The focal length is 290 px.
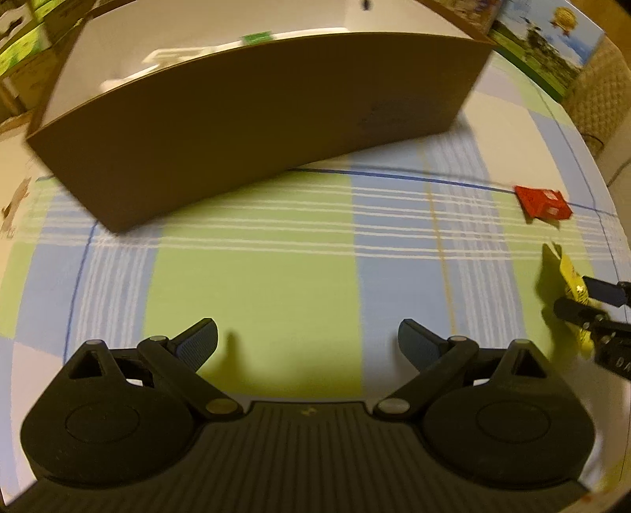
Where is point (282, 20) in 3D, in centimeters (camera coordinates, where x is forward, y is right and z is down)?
(30.4, -3.5, -30.7)

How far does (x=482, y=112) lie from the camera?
0.961 feet

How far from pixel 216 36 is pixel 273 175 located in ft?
0.78

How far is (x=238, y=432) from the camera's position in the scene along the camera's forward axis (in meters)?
0.05

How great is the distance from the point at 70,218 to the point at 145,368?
0.21 meters

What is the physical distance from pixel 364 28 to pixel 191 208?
1.074 feet

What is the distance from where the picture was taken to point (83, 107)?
9.9 centimetres

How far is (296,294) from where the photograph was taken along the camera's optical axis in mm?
193

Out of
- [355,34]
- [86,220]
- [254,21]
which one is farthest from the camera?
[254,21]

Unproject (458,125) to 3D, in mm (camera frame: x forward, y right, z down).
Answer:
(276, 167, -139)

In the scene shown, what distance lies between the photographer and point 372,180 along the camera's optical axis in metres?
0.24

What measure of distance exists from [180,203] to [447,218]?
0.700 ft

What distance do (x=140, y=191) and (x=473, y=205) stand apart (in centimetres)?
26.9

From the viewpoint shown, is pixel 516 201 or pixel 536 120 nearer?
pixel 516 201

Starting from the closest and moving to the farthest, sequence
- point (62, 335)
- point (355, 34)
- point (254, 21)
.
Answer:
1. point (355, 34)
2. point (62, 335)
3. point (254, 21)

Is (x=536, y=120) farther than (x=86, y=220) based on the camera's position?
Yes

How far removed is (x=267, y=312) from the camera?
18.6 cm

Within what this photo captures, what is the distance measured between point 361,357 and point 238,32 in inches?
15.43

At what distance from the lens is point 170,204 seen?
20.2 cm

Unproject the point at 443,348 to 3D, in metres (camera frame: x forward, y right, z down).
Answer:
(0.098, 0.050, 0.037)

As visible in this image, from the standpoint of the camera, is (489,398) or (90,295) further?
(90,295)

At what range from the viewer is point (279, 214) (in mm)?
217

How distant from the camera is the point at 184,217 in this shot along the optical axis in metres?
0.21
